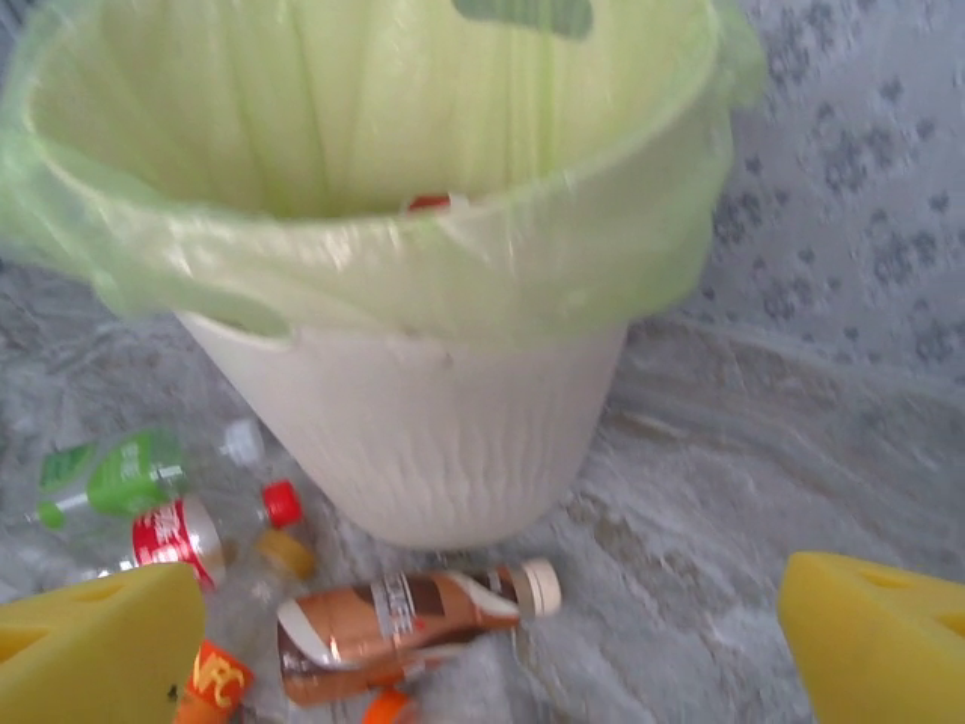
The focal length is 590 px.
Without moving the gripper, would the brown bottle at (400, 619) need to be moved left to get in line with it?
No.
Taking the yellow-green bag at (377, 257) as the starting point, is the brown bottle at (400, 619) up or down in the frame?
Down.
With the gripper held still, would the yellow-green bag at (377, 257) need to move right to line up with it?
Yes.
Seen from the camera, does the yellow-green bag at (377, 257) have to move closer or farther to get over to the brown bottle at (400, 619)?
Farther.
